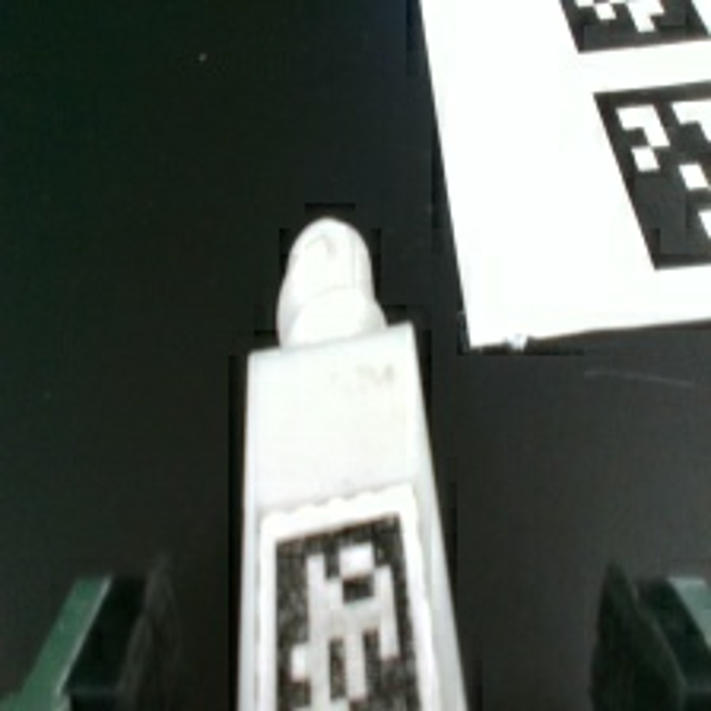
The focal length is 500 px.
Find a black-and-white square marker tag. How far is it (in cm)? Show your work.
Position in the image: (344, 607)
Edges: (261, 598), (426, 598)
Size in the image = 426 - 261 = 165 px
Real size ~ 2.4 cm
Depth = focal length * real size / size in the image = 500 * 2.4 / 165 = 7.3 cm
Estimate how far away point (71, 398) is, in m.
0.130
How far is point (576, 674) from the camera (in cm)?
9.8
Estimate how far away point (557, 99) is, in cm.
17.0
